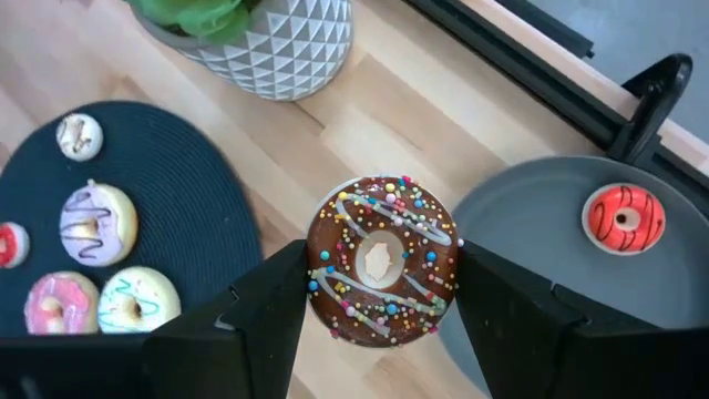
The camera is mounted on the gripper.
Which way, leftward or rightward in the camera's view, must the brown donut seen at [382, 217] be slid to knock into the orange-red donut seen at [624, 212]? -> rightward
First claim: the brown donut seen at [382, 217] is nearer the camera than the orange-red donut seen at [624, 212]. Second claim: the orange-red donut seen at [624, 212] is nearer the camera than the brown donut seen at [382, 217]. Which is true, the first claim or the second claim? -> the first claim
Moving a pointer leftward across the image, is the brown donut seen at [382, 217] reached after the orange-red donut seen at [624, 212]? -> yes
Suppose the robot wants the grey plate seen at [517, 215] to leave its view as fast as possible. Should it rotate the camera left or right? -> left
